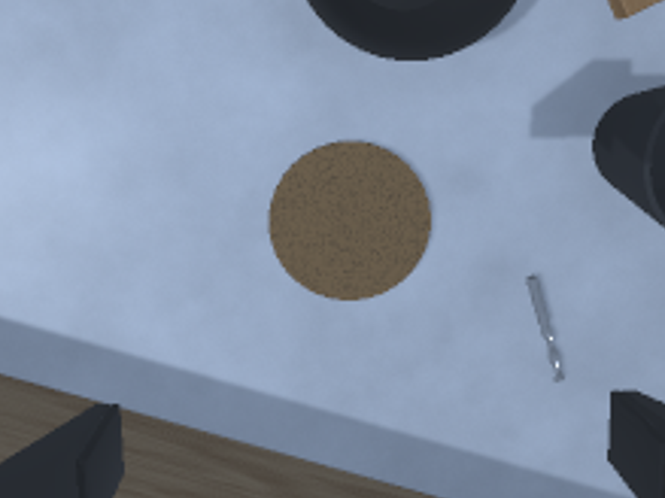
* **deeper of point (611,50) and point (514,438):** point (514,438)
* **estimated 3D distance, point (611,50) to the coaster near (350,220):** 17.8 centimetres
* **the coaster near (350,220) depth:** 33.6 centimetres
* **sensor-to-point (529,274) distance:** 35.4 centimetres
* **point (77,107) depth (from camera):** 31.5 centimetres
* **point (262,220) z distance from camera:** 33.8 centimetres
